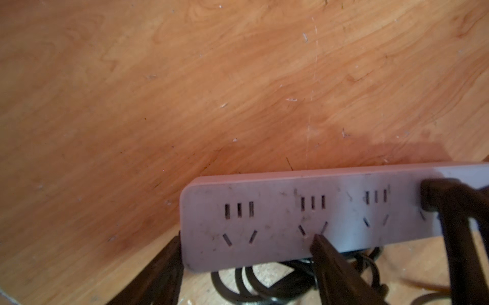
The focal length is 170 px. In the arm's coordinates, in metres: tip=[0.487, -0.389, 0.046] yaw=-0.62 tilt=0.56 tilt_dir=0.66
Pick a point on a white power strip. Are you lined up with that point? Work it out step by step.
White power strip: pixel (252, 218)
Where the gripper would land: (247, 244)
Error right in the picture ≈ 0.001 m
Error up in the picture ≈ 0.016 m
Picture right, in the arm's axes = (cos(yaw), sin(yaw)) = (cos(-0.62), sin(-0.62)) = (0.814, -0.581)
Picture up, in the arm's axes = (-sin(yaw), cos(yaw)) = (0.581, 0.814)
Move = error right × picture right + error up × picture up = 0.001 × (0.814, -0.581) + 0.016 × (0.581, 0.814) = (0.010, 0.012) m
Target = tip + move = (0.487, -0.389) + (0.010, 0.012) = (0.497, -0.377) m
Length of the move = √(0.010² + 0.012²) = 0.016 m
Lined up (within 0.02 m)? 0.016 < 0.02, so yes
